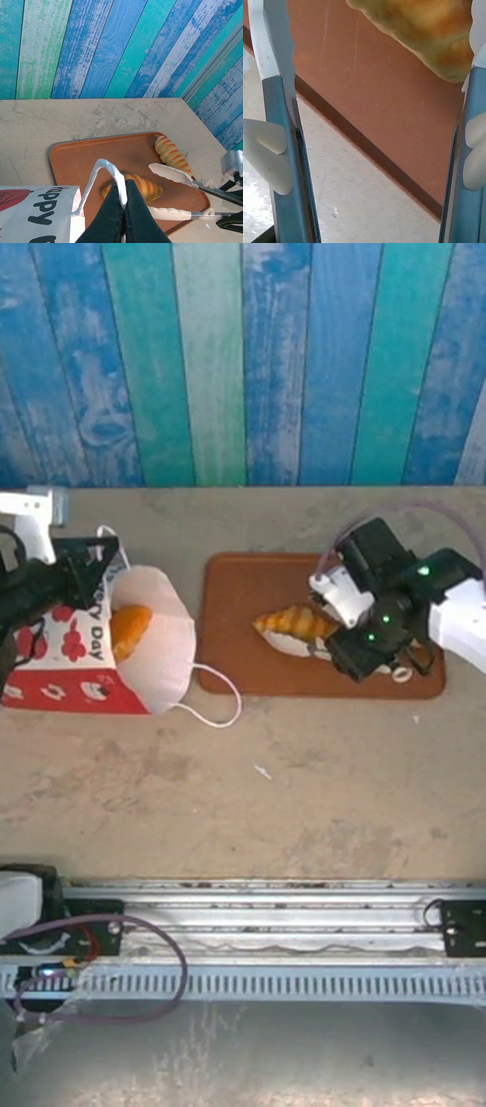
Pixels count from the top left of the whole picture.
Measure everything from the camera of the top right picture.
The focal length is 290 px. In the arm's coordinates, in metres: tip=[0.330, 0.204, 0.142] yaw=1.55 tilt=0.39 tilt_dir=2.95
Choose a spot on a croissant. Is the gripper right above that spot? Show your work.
Croissant: pixel (415, 7)
Where the gripper would land: (368, 163)
Error right in the image ~ 0.030 m
Error up in the image ~ 0.103 m
Image right, in the arm's axes = (cos(yaw), sin(yaw)) = (cos(1.55), sin(1.55)) = (0.021, 1.000)
Image up, in the arm's axes = (-sin(yaw), cos(yaw)) = (-1.000, 0.021)
Move = error right * image right + error up * image up = 0.030 * (0.021, 1.000) + 0.103 * (-1.000, 0.021) = (-0.102, 0.032) m
New position = tip + move = (0.330, 0.204) + (-0.102, 0.032) = (0.228, 0.236) m
Length of the move = sqrt((-0.102)**2 + 0.032**2) = 0.107 m
Lined up (within 0.02 m)? 0.107 >= 0.02, so no
